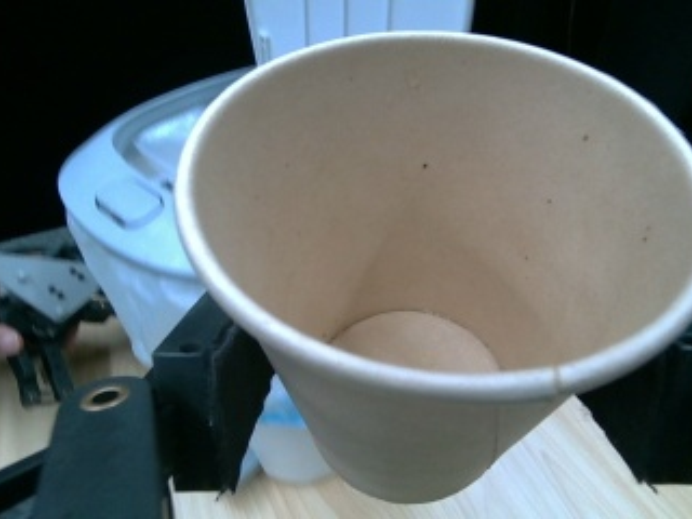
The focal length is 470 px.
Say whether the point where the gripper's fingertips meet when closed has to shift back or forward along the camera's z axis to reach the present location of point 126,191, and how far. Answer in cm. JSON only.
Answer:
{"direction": "forward", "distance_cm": 12.0}

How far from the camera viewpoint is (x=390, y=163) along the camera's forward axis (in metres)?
0.104

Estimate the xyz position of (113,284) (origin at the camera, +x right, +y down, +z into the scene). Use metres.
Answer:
(-0.117, 0.013, 0.246)

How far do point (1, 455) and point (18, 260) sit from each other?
6.72 inches

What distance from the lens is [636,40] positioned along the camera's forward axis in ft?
4.623

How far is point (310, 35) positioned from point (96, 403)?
0.286 meters

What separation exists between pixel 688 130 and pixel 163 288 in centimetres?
194.0

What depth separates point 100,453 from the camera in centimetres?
5.7

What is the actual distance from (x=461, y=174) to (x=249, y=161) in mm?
48

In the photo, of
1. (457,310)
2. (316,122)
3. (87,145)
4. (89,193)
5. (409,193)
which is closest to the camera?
(316,122)

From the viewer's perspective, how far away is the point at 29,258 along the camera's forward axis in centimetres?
36.8

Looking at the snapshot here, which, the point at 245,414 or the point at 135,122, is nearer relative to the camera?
the point at 245,414

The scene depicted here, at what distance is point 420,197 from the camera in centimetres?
11.4

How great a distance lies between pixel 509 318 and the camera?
0.410ft

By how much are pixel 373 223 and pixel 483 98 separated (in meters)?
0.043

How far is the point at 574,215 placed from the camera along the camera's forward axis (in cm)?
8.7

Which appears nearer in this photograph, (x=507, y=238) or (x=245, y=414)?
(x=245, y=414)

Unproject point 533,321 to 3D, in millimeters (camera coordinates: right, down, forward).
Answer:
(46, 15, 112)

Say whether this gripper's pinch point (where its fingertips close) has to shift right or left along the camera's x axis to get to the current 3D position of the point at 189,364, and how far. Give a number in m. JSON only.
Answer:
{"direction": "left", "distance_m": 0.039}

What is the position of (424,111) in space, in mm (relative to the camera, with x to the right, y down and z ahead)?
(16, -30, 94)

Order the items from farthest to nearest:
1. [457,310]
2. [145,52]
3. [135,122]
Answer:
[145,52], [135,122], [457,310]

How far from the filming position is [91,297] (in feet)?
1.315

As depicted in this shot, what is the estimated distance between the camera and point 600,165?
7.9 cm

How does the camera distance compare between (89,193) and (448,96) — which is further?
(89,193)

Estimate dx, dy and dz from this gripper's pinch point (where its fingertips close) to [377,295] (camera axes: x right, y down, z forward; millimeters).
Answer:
(-6, 5, 37)

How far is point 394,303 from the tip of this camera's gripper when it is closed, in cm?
4.4
